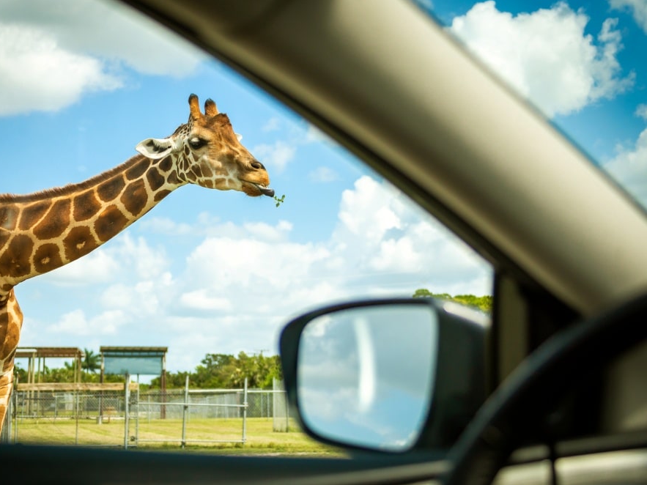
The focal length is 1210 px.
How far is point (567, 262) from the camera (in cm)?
124.1
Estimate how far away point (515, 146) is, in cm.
123.7
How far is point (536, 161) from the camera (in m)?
1.238
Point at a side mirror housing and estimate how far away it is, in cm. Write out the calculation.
Position in the image: (387, 371)
Endpoints: (283, 376), (484, 368)
Size in the image = √((484 − 283)² + (376 − 368)²) = 201 px
True size ≈ 21.0 cm
Depth = focal length × true size ÷ size in the image = 1210 × 21.0 ÷ 201 = 126.4 cm
